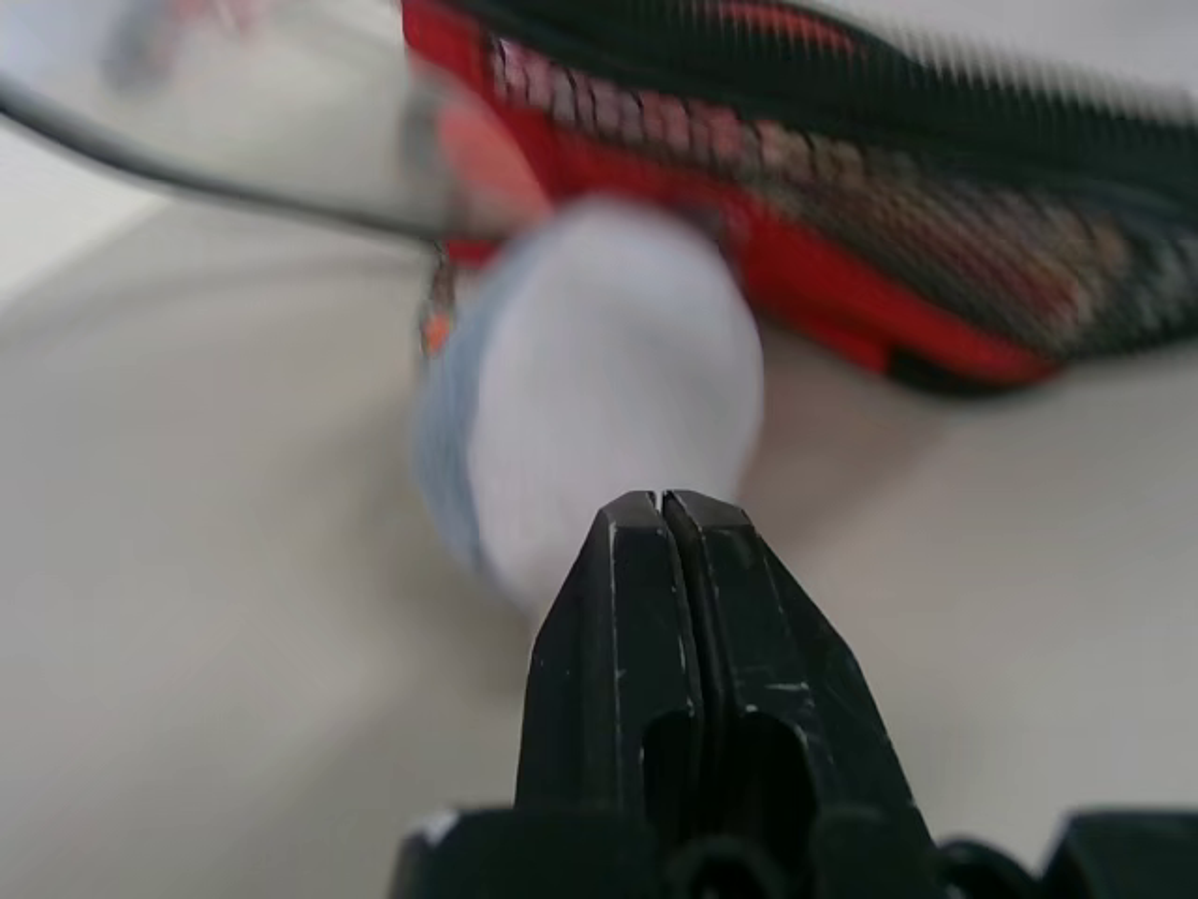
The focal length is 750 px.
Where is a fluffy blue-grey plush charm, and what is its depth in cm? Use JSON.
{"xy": [596, 373], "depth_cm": 12.6}
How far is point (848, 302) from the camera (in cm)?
15.8
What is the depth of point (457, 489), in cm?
12.5
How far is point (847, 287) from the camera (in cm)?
15.4
